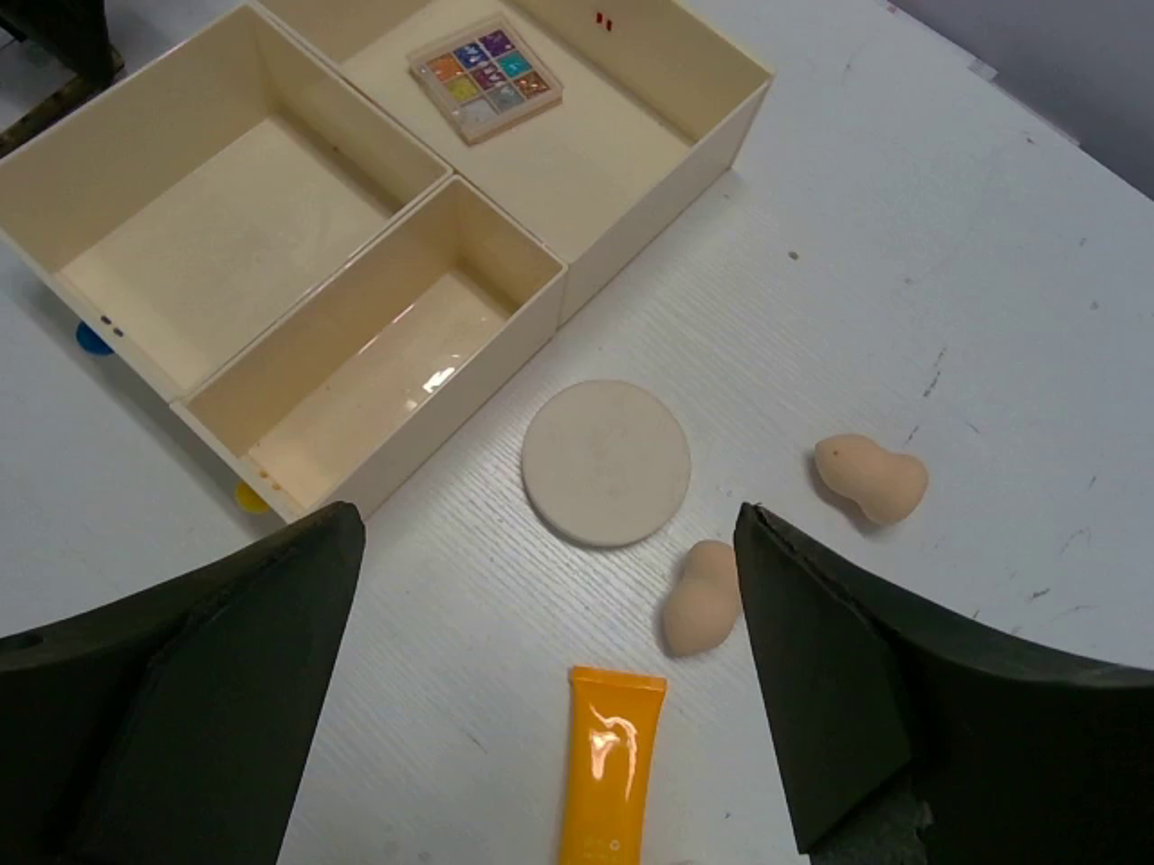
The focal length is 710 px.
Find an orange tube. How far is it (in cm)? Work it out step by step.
Position in the image: (610, 793)
Edges: (568, 765), (650, 770)
Size in the image = sqrt((650 - 568)**2 + (770 - 765)**2) = 82 px
Physical size ~ 3.8 cm
Depth = focal length * physical size / size in the image = 710 * 3.8 / 82 = 32.9 cm
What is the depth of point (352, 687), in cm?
33.1
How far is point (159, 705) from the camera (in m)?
0.078
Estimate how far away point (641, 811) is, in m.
0.315
